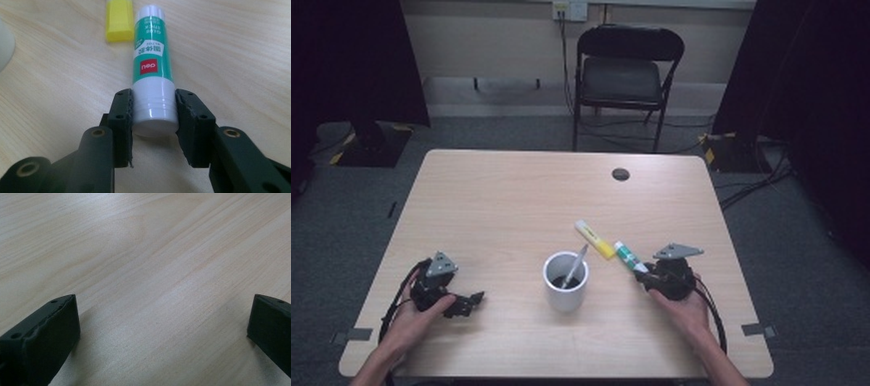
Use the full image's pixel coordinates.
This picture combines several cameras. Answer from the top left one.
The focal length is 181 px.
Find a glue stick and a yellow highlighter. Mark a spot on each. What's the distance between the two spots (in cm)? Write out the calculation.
Glue stick: at (153, 56), depth ≈ 9.9 cm
Yellow highlighter: at (120, 17), depth ≈ 15.0 cm
Gap in the image plane ≈ 4.9 cm
Depth gap = 15.0 - 9.9 = 5.1 cm
Total distance = √(gap in the image plane² + depth gap²) = √(4.9² + 5.1²) = 7.1 cm
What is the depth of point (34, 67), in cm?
14.6
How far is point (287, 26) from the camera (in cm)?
15.5
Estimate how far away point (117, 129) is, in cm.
7.3
